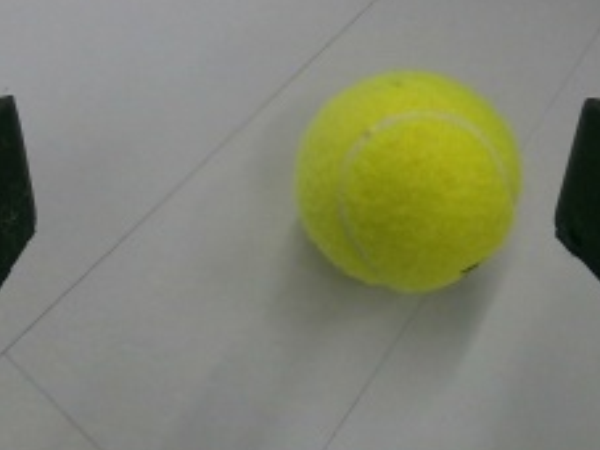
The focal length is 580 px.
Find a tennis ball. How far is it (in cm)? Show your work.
Pixel: (408, 157)
Edges: (297, 182), (519, 182)
Span in the image = 519 − 297 = 222 px
Real span ≈ 6.1 cm
Distance from the camera = focal length × real span ÷ span in the image = 580 × 6.1 ÷ 222 = 15.9 cm
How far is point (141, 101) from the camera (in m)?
0.229
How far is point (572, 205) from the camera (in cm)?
8.9
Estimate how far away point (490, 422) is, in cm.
17.1
